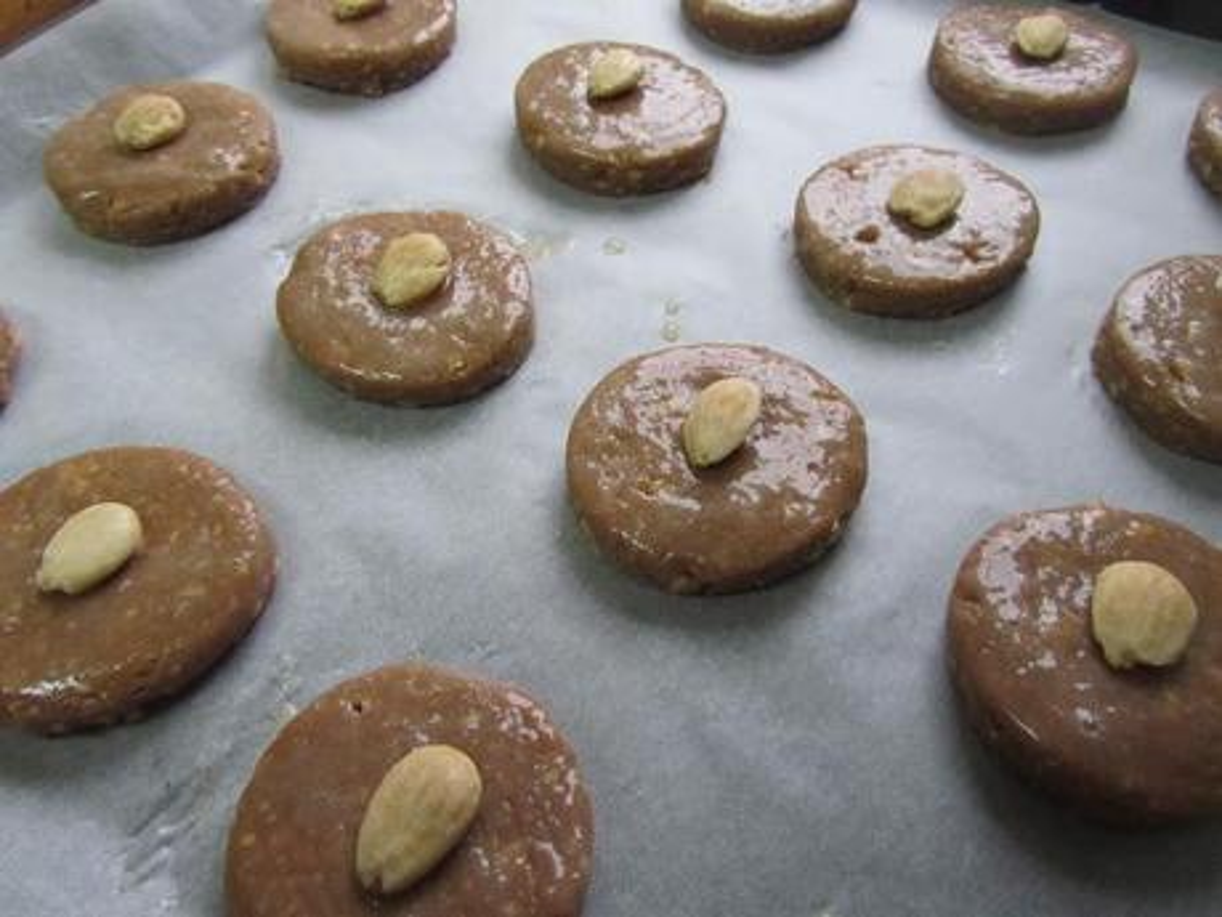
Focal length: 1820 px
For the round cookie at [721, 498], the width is 5 centimeters.
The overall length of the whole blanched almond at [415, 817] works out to 2 centimeters.
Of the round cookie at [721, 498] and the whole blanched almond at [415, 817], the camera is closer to the whole blanched almond.
